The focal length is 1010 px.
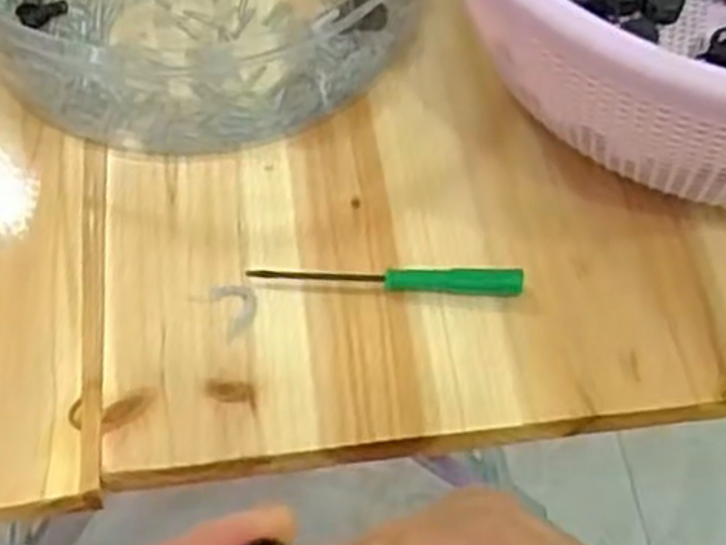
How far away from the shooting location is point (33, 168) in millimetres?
404

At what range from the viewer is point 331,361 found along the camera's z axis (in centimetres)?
35.2

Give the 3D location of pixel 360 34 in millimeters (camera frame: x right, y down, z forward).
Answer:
(-1, -98, 420)

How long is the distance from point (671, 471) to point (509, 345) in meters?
0.887

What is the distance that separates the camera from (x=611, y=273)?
0.368m

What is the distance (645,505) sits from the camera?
3.740 feet

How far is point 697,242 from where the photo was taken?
14.80 inches

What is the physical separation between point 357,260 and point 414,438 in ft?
0.237

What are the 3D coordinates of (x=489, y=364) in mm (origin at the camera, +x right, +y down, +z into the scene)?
(44, 32, 350)

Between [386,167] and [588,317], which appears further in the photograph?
[386,167]

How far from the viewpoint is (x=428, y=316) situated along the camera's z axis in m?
0.362

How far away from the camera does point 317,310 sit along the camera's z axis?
363mm

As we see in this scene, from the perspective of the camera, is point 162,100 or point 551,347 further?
point 162,100

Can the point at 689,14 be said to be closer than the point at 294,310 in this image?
No

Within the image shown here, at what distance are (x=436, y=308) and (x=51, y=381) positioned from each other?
0.136 meters

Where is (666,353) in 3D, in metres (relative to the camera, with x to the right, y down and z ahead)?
(0.105, 0.028, 0.350)

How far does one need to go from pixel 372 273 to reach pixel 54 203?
128 millimetres

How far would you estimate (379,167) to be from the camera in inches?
15.67

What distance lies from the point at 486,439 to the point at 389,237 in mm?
86

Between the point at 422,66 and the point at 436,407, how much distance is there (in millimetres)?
157

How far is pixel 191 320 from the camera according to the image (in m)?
0.364
